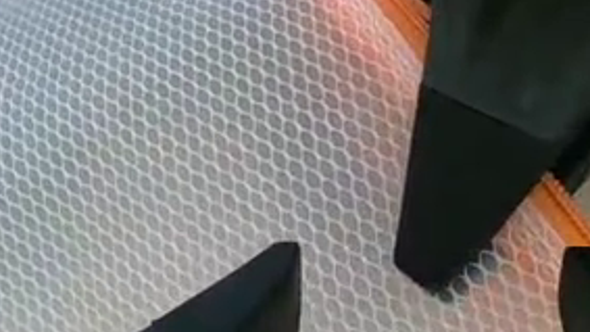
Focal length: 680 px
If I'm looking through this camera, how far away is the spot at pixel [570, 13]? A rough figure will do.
Approximately 0.12 m.
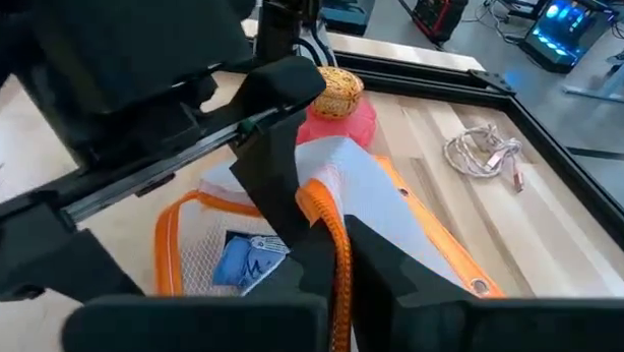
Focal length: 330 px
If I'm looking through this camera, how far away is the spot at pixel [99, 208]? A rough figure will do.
Approximately 0.13 m.
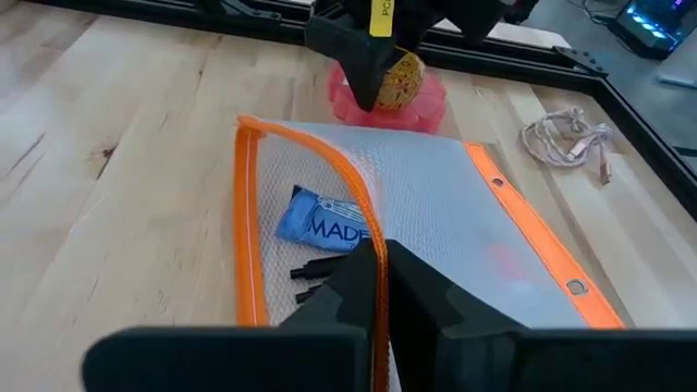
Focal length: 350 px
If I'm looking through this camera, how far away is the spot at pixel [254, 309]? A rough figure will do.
Approximately 0.21 m.
